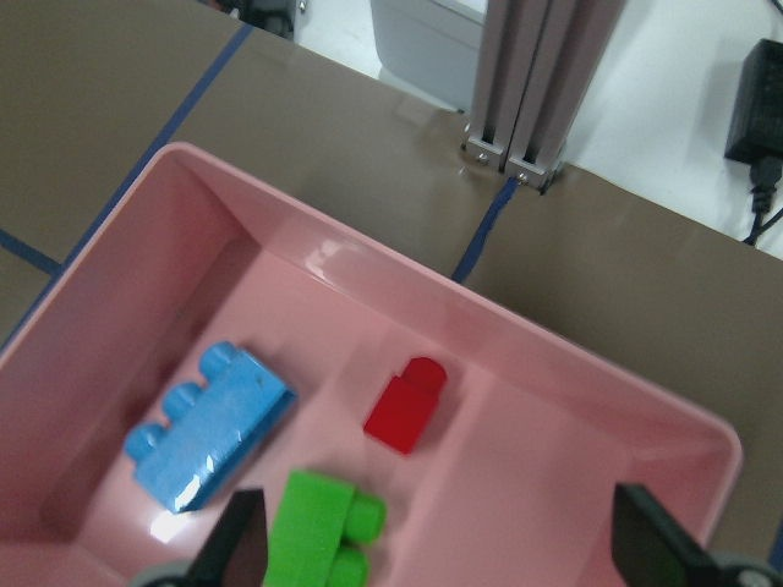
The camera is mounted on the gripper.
am i left of the blue block seen at [222, 421]

No

What direction, left or right, puts the gripper in line with the box seen at [204, 257]?

left

By how much, and which way, is the red block seen at [404, 410] off to the side of the gripper in cm? Number only. Use signs: + is left.

0.7

What's the forward offset of the blue block seen at [222, 421] from the fingertips along the tool axis in cm? Number only.

16.4

How far to go forward till I'm level with the box seen at [204, 257] in cm? Number only.

22.6

How far do you have to raise or lower the gripper, in its own frame, to point straight at the box seen at [204, 257] in cm? Number only. Positive means down.

-5.7

